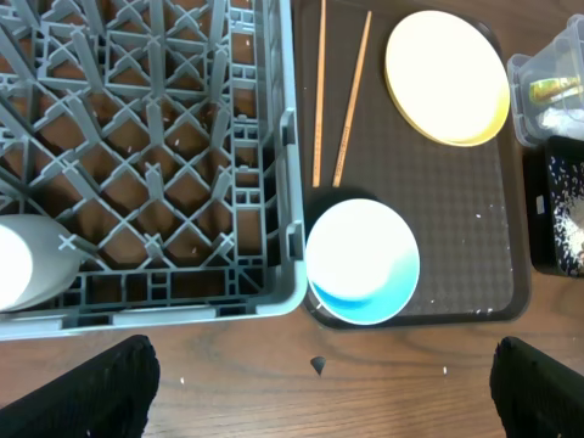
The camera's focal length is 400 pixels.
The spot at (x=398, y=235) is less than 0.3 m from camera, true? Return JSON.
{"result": false}
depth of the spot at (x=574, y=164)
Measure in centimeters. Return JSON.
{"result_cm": 53.9}
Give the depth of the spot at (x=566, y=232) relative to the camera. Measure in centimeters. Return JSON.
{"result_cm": 51.0}
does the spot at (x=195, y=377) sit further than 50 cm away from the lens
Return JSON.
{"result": false}
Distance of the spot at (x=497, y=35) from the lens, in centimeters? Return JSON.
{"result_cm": 54.7}
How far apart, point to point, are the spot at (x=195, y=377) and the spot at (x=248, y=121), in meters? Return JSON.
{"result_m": 0.251}
